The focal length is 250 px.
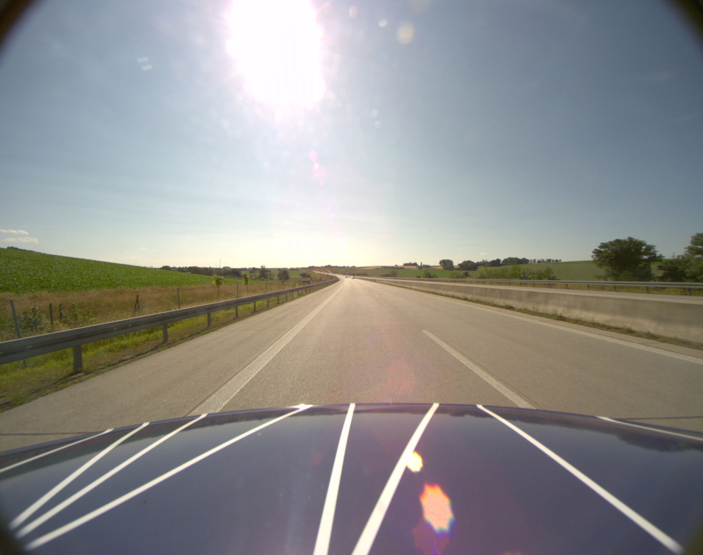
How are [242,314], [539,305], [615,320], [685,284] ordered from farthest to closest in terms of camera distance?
1. [685,284]
2. [242,314]
3. [539,305]
4. [615,320]

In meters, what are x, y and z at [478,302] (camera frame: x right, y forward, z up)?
(6.47, 12.70, -1.16)

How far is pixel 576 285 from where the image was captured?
23109 mm

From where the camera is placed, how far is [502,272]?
41.4 meters

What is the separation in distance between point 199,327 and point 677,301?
73.9 feet

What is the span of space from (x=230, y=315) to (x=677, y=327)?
550 inches

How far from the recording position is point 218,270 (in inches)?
752

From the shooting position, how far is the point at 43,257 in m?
61.1

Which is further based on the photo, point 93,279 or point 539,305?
point 93,279

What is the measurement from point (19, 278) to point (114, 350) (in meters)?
38.4

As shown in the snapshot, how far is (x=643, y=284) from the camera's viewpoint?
16.4m

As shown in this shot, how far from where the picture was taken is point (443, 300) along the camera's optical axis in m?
15.2

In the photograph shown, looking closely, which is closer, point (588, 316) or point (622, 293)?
point (588, 316)

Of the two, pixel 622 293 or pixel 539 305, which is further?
pixel 622 293

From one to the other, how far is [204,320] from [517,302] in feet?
41.0

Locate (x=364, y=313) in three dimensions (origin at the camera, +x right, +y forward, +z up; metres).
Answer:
(0.53, 11.01, -1.48)

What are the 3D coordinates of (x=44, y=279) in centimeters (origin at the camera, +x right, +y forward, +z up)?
(-3803, 3042, 10)

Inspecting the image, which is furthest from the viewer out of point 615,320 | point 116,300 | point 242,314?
point 116,300

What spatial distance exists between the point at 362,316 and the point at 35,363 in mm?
8238

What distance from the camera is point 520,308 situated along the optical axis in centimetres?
972

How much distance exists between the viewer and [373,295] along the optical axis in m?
20.9

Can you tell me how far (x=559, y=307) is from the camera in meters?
7.97

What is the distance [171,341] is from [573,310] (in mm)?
12043
